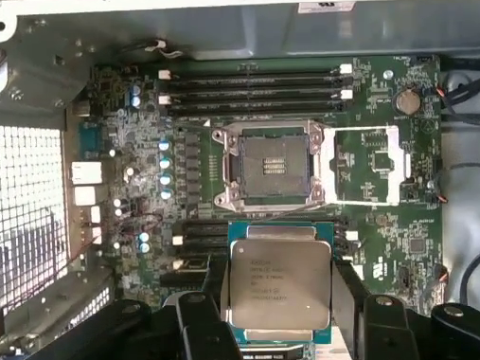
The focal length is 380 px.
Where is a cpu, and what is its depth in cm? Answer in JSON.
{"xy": [279, 283], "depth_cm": 15.9}
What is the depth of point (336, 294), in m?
0.147
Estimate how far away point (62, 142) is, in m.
0.286
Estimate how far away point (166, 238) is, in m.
0.322
